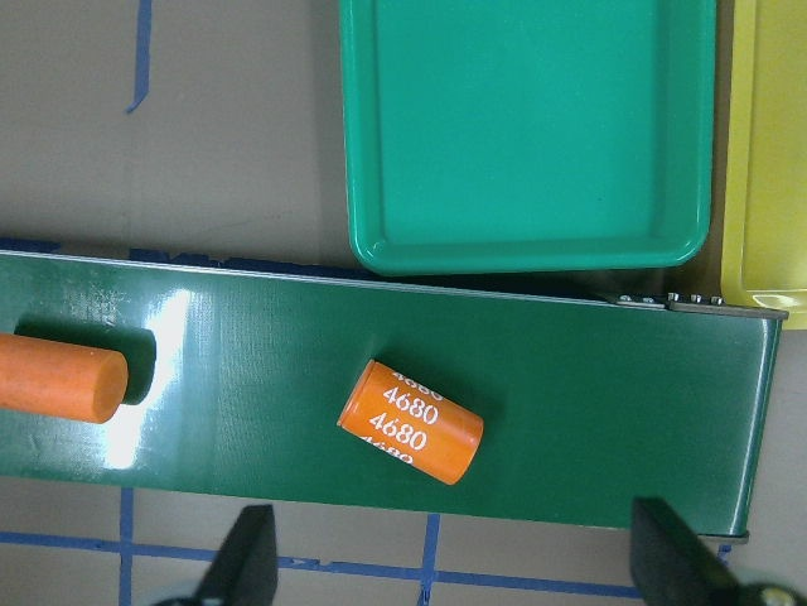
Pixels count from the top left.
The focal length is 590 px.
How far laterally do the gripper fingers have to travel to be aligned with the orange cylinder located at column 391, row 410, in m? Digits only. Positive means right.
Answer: -0.021
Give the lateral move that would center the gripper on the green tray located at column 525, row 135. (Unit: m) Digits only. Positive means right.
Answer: 0.073
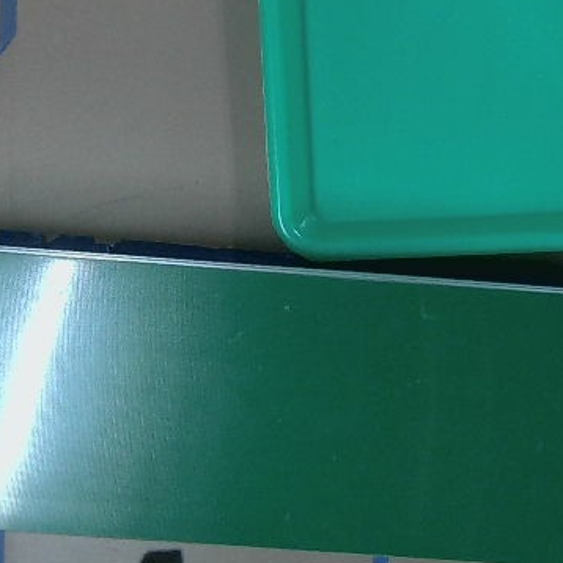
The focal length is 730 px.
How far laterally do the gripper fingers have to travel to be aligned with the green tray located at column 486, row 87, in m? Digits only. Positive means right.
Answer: 0.067
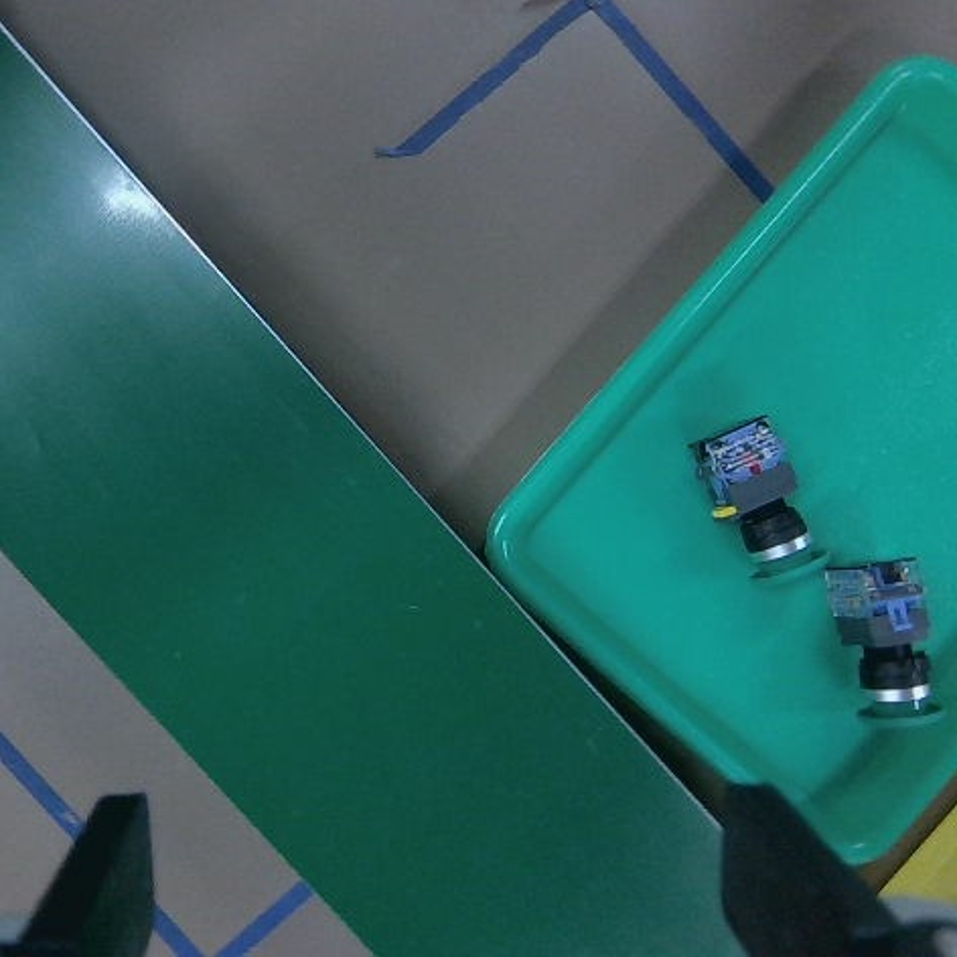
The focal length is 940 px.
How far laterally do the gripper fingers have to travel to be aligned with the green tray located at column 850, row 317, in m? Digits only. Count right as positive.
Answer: 0.234
